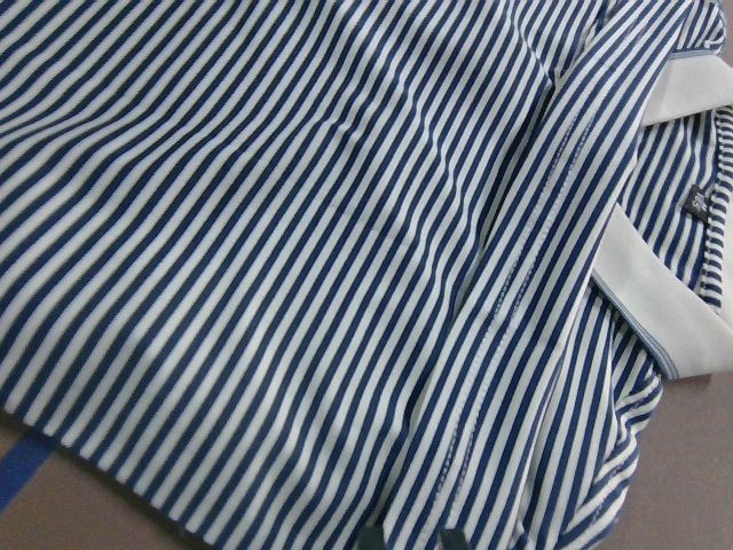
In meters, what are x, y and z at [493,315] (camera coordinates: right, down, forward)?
(0.048, 0.016, 0.204)

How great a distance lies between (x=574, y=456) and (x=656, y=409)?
0.197ft

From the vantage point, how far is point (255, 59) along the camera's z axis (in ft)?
0.70

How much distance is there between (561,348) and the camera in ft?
0.64

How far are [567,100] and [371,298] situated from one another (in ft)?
0.43

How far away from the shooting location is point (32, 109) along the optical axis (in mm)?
182

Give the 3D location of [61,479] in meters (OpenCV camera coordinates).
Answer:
(-0.091, 0.061, 0.157)

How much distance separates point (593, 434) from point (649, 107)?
0.17m

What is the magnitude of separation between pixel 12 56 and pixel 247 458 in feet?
0.53

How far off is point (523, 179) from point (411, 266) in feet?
0.22

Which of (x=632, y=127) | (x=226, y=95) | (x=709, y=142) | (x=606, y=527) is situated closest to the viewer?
(x=606, y=527)

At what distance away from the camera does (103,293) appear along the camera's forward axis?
16.3cm

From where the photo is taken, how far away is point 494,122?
0.24 metres

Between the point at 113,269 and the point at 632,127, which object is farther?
the point at 632,127

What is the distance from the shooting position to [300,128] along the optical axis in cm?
20.9

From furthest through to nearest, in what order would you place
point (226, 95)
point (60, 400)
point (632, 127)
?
point (632, 127) > point (226, 95) > point (60, 400)

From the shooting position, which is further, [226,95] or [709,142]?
[709,142]

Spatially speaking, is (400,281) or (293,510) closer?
(293,510)

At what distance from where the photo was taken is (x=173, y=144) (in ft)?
0.62

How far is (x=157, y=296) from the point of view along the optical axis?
0.17m

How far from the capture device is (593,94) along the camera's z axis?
23.8cm

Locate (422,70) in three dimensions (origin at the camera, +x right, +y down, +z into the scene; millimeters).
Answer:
(24, -91, 238)

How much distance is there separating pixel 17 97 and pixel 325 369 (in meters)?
0.14
